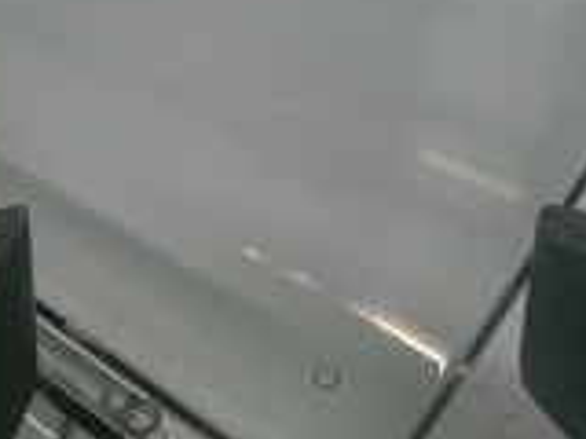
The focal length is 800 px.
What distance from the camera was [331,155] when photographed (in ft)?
0.51

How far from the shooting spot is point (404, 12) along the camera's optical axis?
0.16 meters

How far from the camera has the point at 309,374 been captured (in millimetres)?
140

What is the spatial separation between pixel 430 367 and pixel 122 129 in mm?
81

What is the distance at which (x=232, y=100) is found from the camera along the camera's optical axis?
166 millimetres

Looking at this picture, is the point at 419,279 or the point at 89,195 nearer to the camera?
the point at 419,279

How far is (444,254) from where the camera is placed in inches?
5.65

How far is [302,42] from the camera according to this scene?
16.7 centimetres

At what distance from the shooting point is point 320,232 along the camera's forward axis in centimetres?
15.0

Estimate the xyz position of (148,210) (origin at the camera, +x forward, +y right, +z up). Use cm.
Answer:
(16.0, -3.0, 0.2)

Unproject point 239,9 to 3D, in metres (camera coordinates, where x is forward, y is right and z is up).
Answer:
(0.175, -0.012, 0.046)

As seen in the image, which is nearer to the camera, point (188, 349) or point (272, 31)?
point (188, 349)

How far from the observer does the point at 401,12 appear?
0.17m

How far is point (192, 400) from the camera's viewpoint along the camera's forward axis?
0.14m

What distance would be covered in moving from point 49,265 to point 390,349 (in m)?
0.07

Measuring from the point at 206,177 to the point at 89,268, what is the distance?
0.099ft

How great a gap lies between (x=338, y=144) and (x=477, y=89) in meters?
0.03

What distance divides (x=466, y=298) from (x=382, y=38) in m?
0.06

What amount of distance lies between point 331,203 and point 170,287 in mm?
35

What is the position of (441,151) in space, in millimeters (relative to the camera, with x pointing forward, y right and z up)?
(151, 27, 13)
